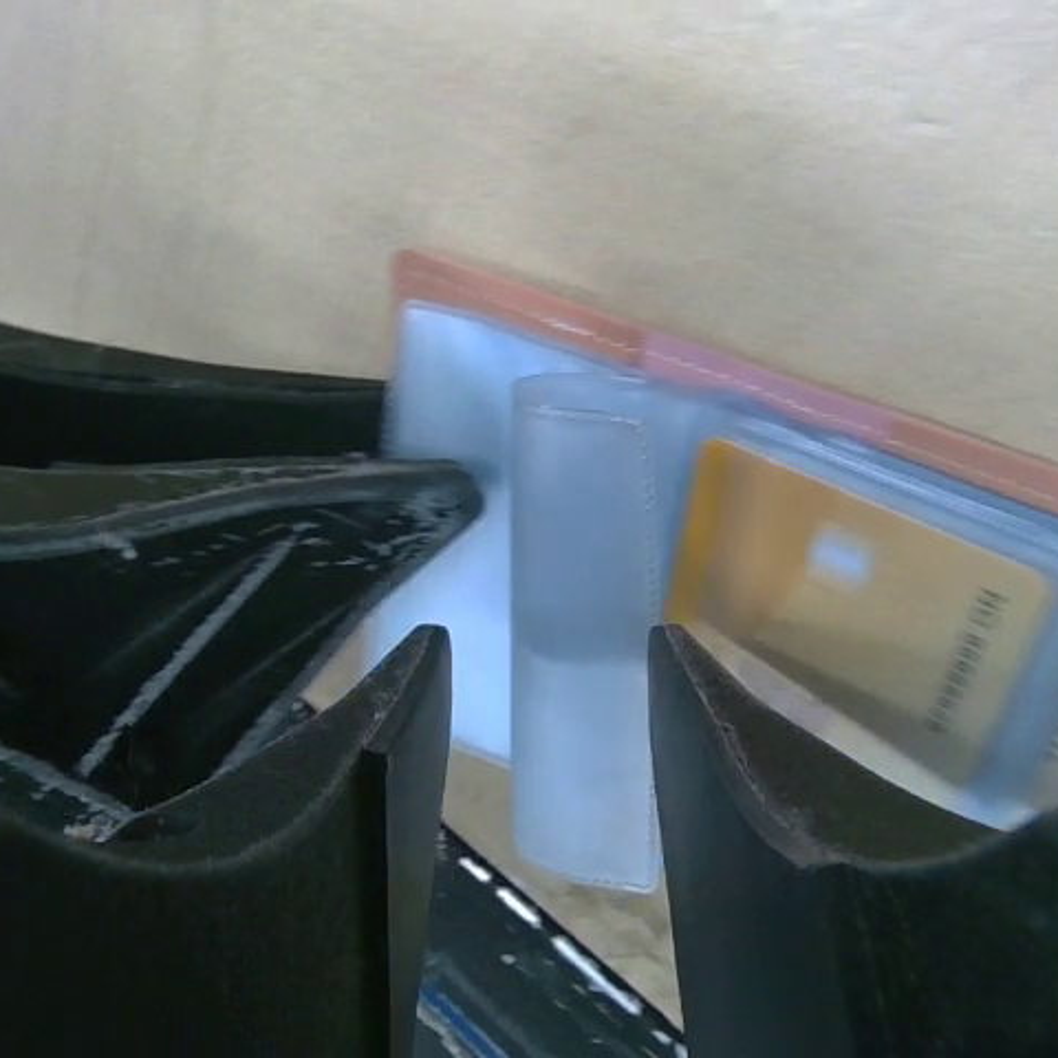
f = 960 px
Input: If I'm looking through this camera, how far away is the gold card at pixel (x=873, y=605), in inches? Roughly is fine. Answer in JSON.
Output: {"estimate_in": 6}
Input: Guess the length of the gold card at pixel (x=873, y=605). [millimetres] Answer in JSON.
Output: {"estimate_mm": 56}
